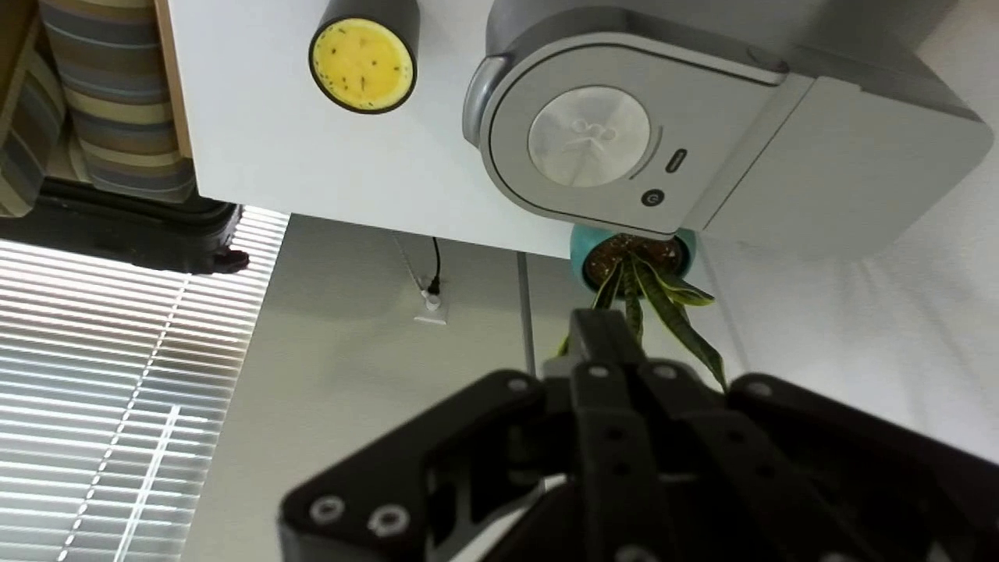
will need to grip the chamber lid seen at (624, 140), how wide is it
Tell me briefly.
Edge to edge, the chamber lid seen at (624, 140) spans 0.062 metres.
